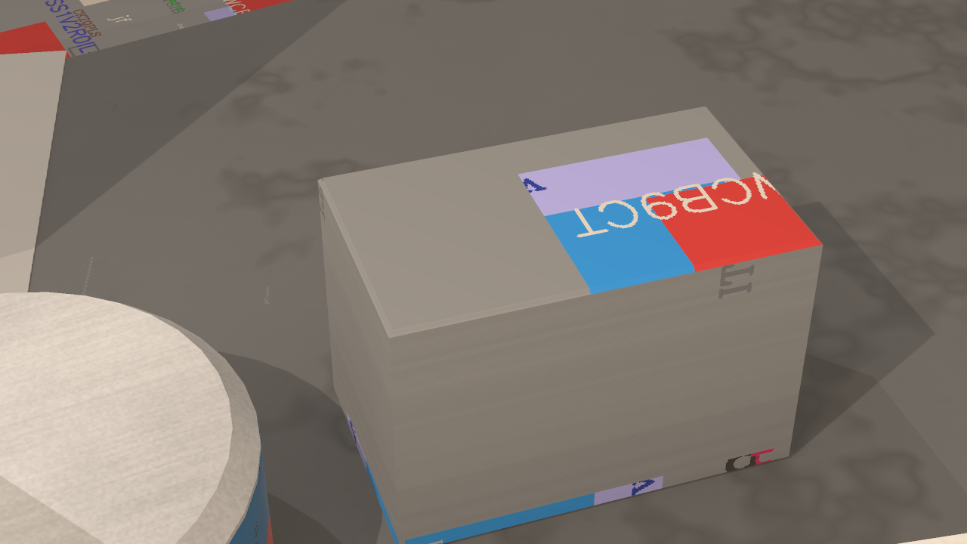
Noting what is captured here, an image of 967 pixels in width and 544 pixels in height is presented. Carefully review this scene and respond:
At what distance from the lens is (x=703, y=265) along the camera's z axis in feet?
0.84

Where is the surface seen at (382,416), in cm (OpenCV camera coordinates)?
(-1.7, 2.4, 26.3)

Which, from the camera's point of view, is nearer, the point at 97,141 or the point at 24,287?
the point at 24,287

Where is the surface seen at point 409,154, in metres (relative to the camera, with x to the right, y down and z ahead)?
(-0.017, -0.027, 0.373)

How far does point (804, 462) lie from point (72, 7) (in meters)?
1.88

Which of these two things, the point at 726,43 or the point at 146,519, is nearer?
the point at 146,519

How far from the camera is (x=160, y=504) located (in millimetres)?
235

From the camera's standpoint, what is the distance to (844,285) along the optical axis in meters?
0.33

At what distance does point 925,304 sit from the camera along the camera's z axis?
12.94 inches

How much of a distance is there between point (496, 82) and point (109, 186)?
0.325 feet

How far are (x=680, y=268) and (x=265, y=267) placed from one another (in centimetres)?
11.3

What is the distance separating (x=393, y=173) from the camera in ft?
0.91

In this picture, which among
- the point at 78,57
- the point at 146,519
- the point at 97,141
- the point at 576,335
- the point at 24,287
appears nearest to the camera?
the point at 146,519

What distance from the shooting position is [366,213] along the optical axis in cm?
26.8

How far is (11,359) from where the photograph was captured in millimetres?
261

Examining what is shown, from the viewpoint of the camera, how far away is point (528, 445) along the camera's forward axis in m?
0.27

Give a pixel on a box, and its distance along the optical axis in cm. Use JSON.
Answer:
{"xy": [563, 321], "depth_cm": 25.4}
